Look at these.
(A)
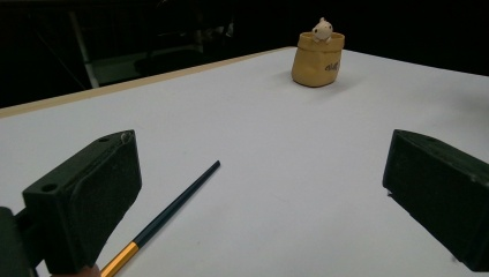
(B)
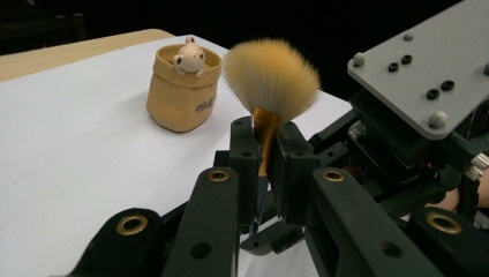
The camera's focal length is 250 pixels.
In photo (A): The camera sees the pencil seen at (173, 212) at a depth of 0.198 m.
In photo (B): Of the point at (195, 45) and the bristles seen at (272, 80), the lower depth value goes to the bristles seen at (272, 80).
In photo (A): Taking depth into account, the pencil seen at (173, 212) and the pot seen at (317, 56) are 0.327 m apart.
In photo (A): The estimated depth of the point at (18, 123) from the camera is 0.322 m.
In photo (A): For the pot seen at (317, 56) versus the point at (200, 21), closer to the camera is the pot seen at (317, 56).
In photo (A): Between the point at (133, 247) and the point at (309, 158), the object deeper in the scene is the point at (309, 158).
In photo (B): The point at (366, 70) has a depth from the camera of 0.120 m.
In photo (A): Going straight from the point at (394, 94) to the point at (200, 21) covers 0.984 m.
